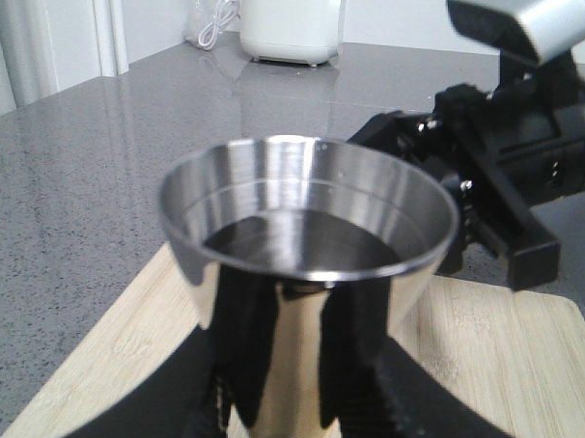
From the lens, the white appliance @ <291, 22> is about 35.5 in away.
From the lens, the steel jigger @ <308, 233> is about 4.2 in away.
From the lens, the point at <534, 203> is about 9.4 in away.
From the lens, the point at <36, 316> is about 11.6 in away.
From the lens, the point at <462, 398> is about 9.4 in away.
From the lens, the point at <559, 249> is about 7.0 in away.
